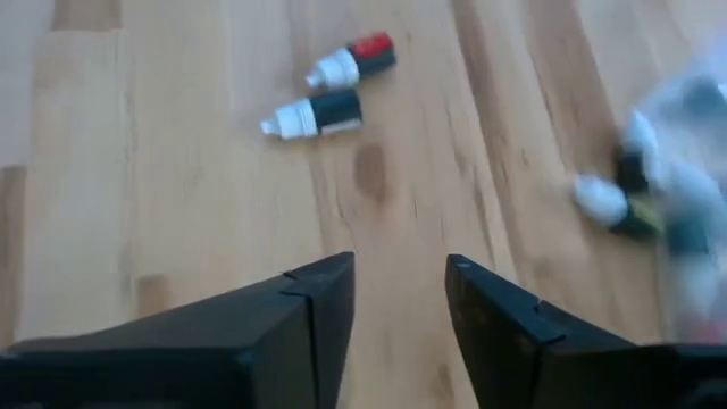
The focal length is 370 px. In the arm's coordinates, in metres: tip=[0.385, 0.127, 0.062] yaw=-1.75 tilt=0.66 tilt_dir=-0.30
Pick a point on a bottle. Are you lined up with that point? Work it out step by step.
Bottle: pixel (359, 60)
Going straight down, the gripper lands at: (381, 287)
Gap right in the picture ≈ -0.012 m
Gap up in the picture ≈ 0.108 m
Picture right, in the arm's axes = (cos(yaw), sin(yaw)) = (cos(-1.75), sin(-1.75)) = (-0.178, -0.984)
Picture up, in the arm's axes = (-sin(yaw), cos(yaw)) = (0.984, -0.178)
Move = gap right × picture right + gap up × picture up = -0.012 × (-0.178, -0.984) + 0.108 × (0.984, -0.178) = (0.108, -0.007) m
New position = tip + move = (0.385, 0.127) + (0.108, -0.007) = (0.493, 0.120) m
Length of the move = √(0.108² + (-0.007)²) = 0.108 m
Lined up (within 0.02 m)? 0.108 ≥ 0.02, so no
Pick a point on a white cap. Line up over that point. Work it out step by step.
White cap: pixel (334, 74)
Going straight down, the gripper lands at: (381, 287)
Gap right in the picture ≈ -0.024 m
Gap up in the picture ≈ 0.098 m
Picture right, in the arm's axes = (cos(yaw), sin(yaw)) = (cos(-1.75), sin(-1.75)) = (-0.178, -0.984)
Picture up, in the arm's axes = (-sin(yaw), cos(yaw)) = (0.984, -0.178)
Move = gap right × picture right + gap up × picture up = -0.024 × (-0.178, -0.984) + 0.098 × (0.984, -0.178) = (0.101, 0.006) m
New position = tip + move = (0.385, 0.127) + (0.101, 0.006) = (0.486, 0.133) m
Length of the move = √(0.101² + 0.006²) = 0.101 m
Already lined up (within 0.02 m)? 0.101 ≥ 0.02, so no
